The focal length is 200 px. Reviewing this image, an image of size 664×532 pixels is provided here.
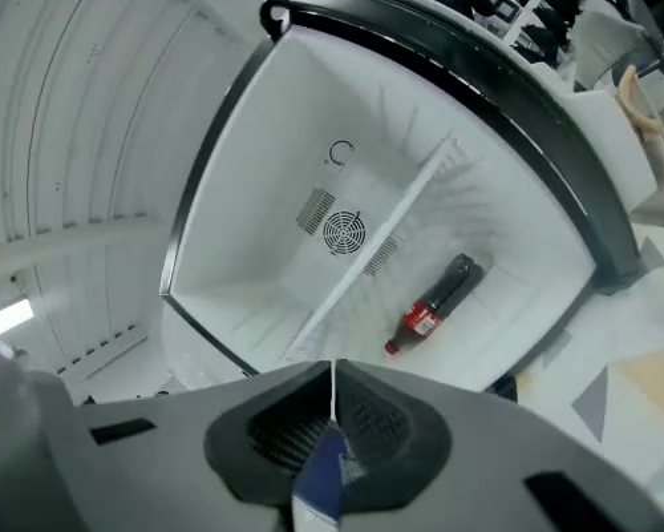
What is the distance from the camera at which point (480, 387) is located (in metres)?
0.192

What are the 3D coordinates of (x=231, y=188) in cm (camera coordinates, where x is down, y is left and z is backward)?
(-9.9, 12.7, -23.1)

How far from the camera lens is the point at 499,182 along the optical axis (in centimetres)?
16.3

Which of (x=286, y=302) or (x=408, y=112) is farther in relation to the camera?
(x=286, y=302)

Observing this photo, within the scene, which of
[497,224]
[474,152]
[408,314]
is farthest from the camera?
[408,314]

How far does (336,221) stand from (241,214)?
0.547 ft

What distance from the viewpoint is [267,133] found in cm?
21.7

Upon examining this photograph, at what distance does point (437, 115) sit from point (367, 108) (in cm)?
9.5

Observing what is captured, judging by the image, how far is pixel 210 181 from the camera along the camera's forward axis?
0.640ft

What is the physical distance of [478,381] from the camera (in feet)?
0.652

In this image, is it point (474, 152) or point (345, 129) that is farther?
point (345, 129)

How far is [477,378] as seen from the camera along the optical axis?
0.203 m

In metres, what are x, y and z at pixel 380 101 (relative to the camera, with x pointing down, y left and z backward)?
(-0.172, -0.051, -0.173)

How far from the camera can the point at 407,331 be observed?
1.166ft

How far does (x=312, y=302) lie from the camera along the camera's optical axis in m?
0.421

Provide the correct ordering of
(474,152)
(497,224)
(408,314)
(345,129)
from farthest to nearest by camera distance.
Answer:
(408,314), (345,129), (497,224), (474,152)

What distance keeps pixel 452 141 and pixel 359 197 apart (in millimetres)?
192

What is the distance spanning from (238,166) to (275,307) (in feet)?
0.823

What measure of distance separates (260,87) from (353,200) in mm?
227

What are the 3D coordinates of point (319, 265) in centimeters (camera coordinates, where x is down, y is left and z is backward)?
(-0.1, 2.5, -39.6)

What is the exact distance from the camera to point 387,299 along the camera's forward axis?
0.394 metres

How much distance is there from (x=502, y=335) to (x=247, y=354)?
13.48 inches

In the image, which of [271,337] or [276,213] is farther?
[276,213]
